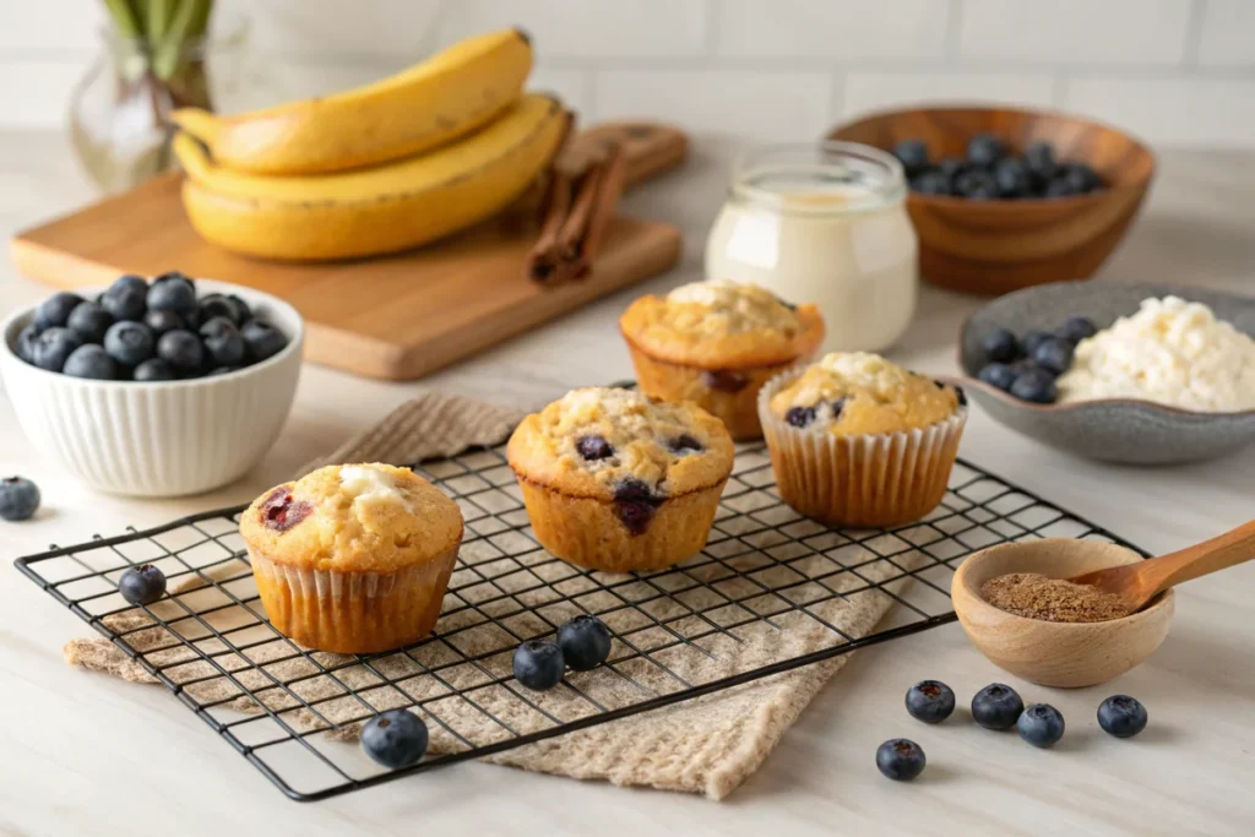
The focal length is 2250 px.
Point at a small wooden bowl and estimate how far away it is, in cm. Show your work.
Position in the image: (1014, 223)
Endpoints: (829, 136), (1135, 213)
Size in pixels = sqrt((1135 - 829)^2 + (213 - 136)^2) = 316 px
Physical size ≈ 14.3 cm
Distance from the camera = focal length * physical size / size in pixels = 2250 * 14.3 / 316 = 101.8 cm
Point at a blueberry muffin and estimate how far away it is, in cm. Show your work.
Position in the image: (620, 478)
Endpoints: (510, 466), (723, 485)
Size in pixels = sqrt((723 - 510)^2 + (485 - 466)^2) = 214 px
Physical size ≈ 7.6 cm
Distance from the camera = focal length * physical size / size in pixels = 2250 * 7.6 / 214 = 79.9 cm
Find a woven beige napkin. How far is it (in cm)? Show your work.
Position in the image: (597, 750)
Endpoints: (70, 643), (818, 688)
Size in pixels = sqrt((818 - 70)^2 + (688 - 643)^2) = 749 px
Physical size ≈ 24.3 cm
Distance from the camera = focal length * physical size / size in pixels = 2250 * 24.3 / 749 = 73.0 cm
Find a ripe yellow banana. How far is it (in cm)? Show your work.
Position in the image: (374, 194)
Endpoints: (194, 223), (555, 152)
Size in pixels = sqrt((555 - 194)^2 + (223 - 152)^2) = 368 px
Physical size ≈ 16.6 cm
Distance from the camera = focal length * physical size / size in pixels = 2250 * 16.6 / 368 = 101.5 cm
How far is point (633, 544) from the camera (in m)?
0.79
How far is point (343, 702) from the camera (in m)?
0.72
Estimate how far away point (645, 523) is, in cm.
78.6
